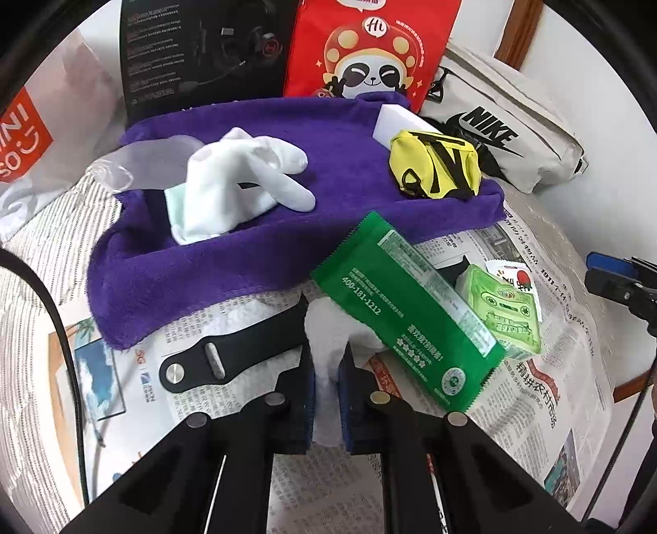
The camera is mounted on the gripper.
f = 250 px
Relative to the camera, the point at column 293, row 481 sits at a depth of four inches.
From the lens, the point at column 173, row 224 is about five inches away.
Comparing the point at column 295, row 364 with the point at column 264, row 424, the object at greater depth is the point at column 295, row 364.
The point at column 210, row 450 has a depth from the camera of two inches.
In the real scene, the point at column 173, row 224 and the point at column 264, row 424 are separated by five inches, point to point.
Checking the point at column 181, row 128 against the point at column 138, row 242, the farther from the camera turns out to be the point at column 181, row 128.
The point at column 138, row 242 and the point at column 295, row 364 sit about four inches from each other.
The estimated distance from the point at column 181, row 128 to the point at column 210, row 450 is eleven inches.
